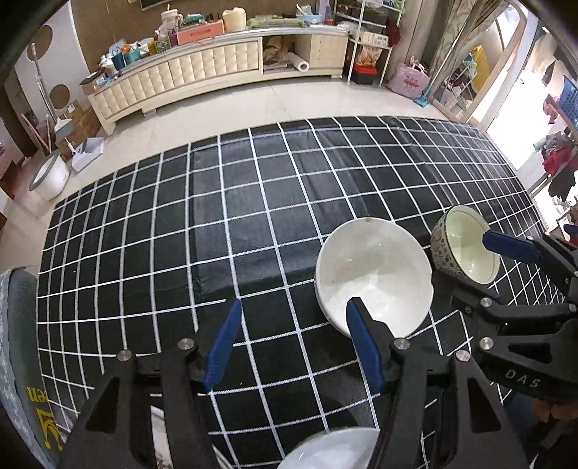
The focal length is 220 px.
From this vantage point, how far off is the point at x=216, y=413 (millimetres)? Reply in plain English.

161mm.

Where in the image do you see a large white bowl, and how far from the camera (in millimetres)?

x=374, y=278, 226mm

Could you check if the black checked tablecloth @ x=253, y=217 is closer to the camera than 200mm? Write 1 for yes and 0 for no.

0

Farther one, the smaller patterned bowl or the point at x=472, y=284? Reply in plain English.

The farther one is the smaller patterned bowl.

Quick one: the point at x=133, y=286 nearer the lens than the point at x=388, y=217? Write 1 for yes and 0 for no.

1

